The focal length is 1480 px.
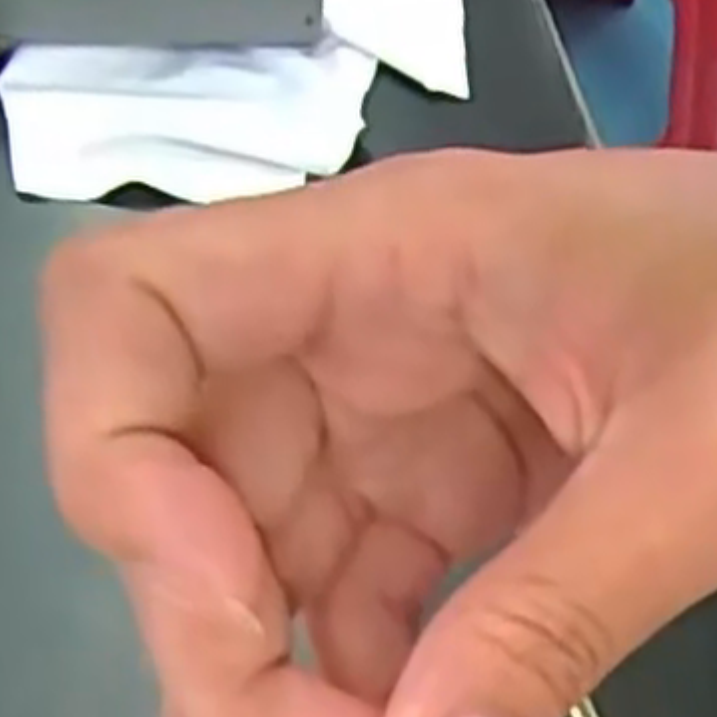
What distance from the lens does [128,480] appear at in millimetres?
154

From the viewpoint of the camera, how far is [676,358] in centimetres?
17.0

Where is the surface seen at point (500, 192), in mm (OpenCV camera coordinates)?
(16, -19, 167)

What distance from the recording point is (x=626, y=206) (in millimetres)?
171

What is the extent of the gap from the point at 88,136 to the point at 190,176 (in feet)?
0.098

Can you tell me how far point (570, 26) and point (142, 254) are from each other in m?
1.275

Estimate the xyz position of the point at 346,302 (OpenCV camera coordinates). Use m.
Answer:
(-0.001, -0.006, 0.165)

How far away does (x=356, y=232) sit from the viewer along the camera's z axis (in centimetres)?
16.3

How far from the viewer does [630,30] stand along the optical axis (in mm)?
1343

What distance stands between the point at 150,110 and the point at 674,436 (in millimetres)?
281

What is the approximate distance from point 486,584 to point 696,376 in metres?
0.034

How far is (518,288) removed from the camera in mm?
165

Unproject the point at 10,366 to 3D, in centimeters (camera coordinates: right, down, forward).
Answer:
(-9.0, 0.2, 39.2)

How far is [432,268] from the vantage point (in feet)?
0.535

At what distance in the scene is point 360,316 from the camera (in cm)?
16.6

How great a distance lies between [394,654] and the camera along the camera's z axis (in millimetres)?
195

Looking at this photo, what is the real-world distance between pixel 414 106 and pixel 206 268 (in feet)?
0.904
